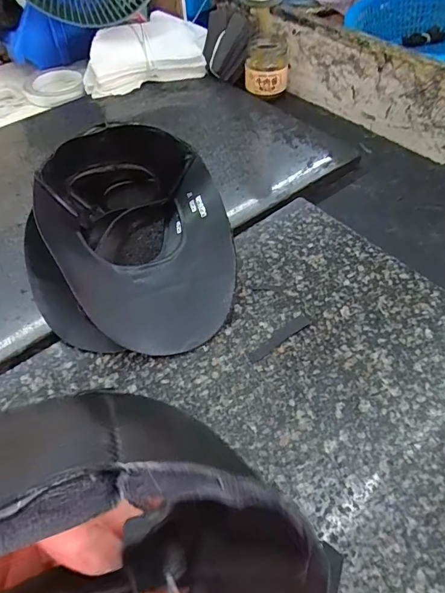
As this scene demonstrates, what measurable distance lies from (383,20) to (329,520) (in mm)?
1626

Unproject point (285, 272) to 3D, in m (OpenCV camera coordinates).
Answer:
(0.057, -0.022, 0.380)

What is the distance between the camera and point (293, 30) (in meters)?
0.57

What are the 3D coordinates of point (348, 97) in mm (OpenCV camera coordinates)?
(169, -267, 564)

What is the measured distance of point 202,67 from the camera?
2.084ft

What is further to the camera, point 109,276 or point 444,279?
point 444,279

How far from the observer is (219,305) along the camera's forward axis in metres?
0.35

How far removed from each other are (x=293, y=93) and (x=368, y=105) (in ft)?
0.43

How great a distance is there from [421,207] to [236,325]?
261 mm

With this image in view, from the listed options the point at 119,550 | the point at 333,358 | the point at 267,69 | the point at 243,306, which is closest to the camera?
the point at 119,550

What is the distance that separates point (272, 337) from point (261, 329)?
0.038ft

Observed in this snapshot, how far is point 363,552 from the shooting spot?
0.784 feet

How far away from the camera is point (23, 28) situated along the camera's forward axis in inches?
26.23

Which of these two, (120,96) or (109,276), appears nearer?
(109,276)

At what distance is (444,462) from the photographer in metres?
0.27

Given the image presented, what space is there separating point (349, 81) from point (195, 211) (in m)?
0.33

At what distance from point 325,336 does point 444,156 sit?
31.8 cm

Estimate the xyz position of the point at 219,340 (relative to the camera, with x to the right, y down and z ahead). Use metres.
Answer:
(-0.003, 0.035, 0.335)

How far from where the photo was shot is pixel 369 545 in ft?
0.79

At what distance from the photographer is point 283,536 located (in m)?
0.14

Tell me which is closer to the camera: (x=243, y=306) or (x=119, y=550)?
(x=119, y=550)

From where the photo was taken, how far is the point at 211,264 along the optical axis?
14.19 inches

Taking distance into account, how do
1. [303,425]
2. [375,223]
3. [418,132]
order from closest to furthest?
1. [303,425]
2. [375,223]
3. [418,132]
